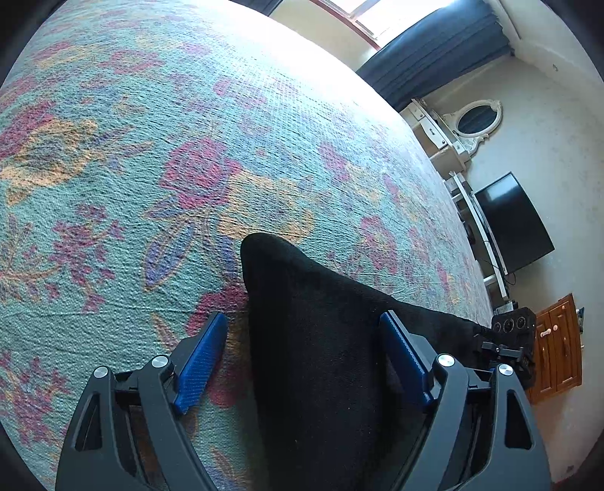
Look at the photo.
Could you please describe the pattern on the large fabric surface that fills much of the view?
It has a floral pattern with pink, yellow and purple flowers and leaves on a teal background.
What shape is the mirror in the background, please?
The mirror is oval.
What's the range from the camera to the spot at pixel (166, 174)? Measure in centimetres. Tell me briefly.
12.9cm from the camera.
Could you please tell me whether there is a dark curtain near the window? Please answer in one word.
Yes
